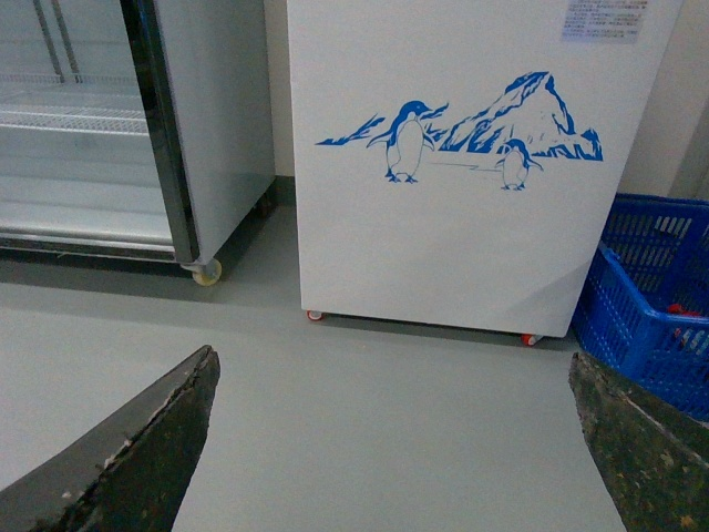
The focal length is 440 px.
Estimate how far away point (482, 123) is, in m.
0.641
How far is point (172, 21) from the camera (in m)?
0.679
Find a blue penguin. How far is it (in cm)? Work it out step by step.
Position in the image: (515, 163)
Endpoints: (500, 148), (524, 180)
Span in the image = √((524 - 500)² + (180 - 148)²) = 40 px
True span ≈ 6.2 cm
Depth = focal length · true span / span in the image = 440 · 6.2 / 40 = 68.2 cm
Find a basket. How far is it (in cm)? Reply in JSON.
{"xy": [650, 261], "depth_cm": 93.3}
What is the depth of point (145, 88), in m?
0.687
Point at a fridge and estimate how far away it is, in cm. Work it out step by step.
Position in the image: (463, 130)
Endpoints: (296, 168), (623, 168)
Span in the image = 623 - 296 = 327 px
True span ≈ 49.4 cm
Depth = focal length · true span / span in the image = 440 · 49.4 / 327 = 66.5 cm
